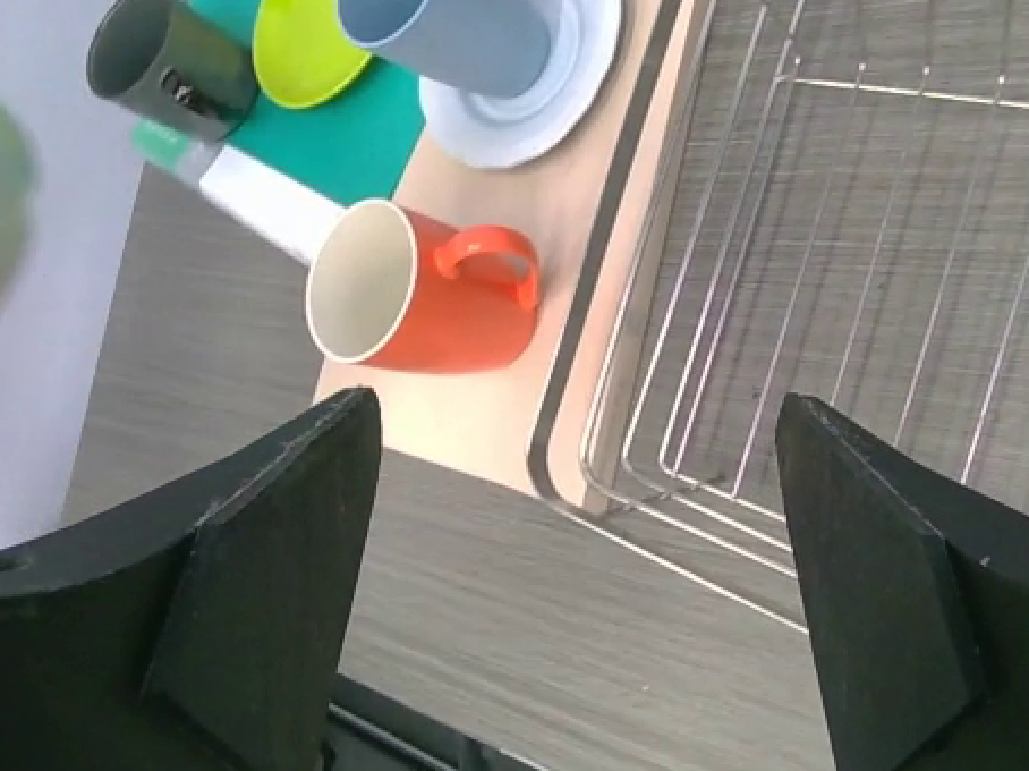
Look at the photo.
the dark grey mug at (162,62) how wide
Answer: About 0.080 meters.
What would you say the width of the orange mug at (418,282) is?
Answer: About 0.075 meters.
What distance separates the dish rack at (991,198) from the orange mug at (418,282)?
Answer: About 0.255 meters.
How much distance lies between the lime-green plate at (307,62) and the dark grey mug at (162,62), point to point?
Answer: About 0.095 meters.
